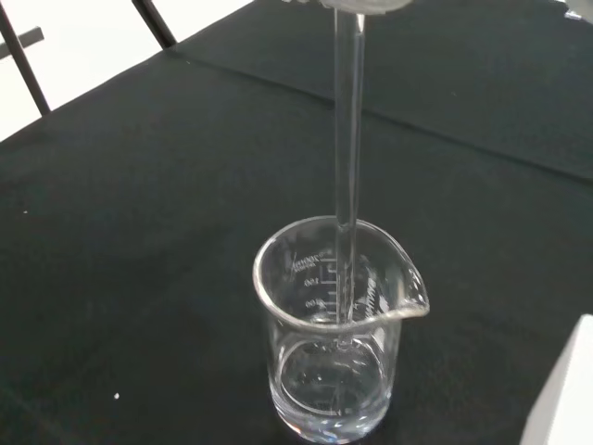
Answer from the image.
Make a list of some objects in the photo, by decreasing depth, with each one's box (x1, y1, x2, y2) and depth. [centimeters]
- clear glass beaker: [253, 216, 429, 443]; 28.3 cm
- white box: [521, 315, 593, 445]; 20.5 cm

